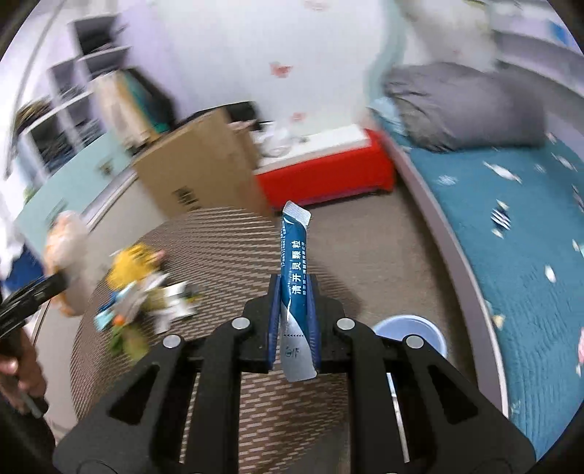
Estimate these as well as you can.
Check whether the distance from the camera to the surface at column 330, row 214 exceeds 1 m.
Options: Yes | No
Yes
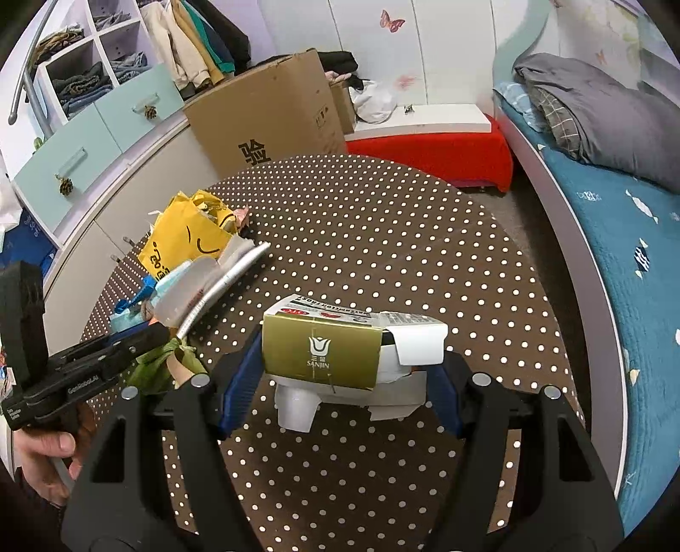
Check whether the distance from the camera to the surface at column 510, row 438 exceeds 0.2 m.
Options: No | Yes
No
